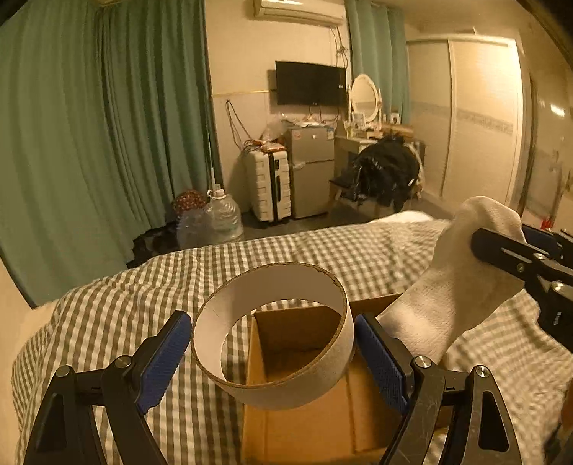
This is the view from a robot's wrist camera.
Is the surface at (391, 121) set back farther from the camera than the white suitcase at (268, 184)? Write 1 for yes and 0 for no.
1

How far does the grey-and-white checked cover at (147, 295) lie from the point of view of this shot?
The camera is 33.3 cm from the grey-and-white checked cover at (147, 295).

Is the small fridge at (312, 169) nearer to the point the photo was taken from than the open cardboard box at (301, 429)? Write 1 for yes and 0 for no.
0

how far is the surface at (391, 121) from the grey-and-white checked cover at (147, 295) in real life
Best guess: 284.7 cm.

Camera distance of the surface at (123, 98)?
About 142.0 cm from the camera.

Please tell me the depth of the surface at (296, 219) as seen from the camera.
Estimated at 209.0 cm.

